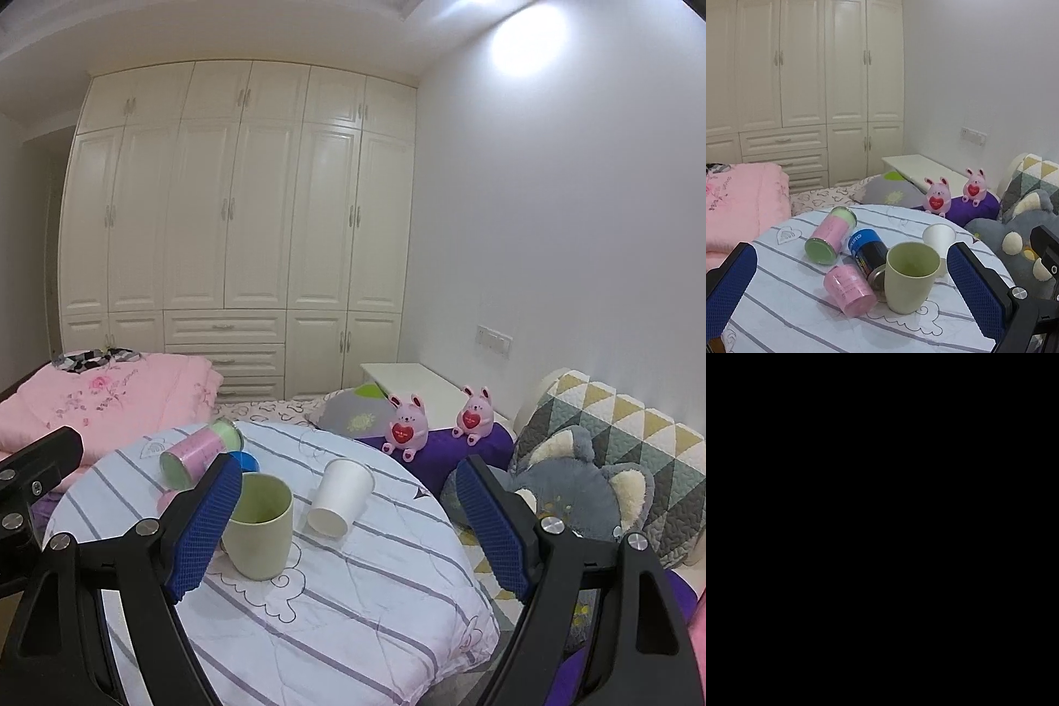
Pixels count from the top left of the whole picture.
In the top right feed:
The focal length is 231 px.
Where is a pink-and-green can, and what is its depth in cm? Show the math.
Location: (831, 234)
Opposite edges: (819, 225), (842, 244)
Apparent size = √((842 - 819)² + (244 - 225)²) = 30 px
Actual size ≈ 5.9 cm
Depth = focal length · actual size / apparent size = 231 · 5.9 / 30 = 45.4 cm
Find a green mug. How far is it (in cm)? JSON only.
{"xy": [909, 278], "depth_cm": 26.9}
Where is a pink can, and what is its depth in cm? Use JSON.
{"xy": [849, 285], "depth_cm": 31.3}
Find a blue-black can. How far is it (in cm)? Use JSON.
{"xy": [870, 253], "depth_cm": 38.1}
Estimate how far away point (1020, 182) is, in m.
0.851
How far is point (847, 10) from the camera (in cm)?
171.0
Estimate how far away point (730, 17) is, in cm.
143.4
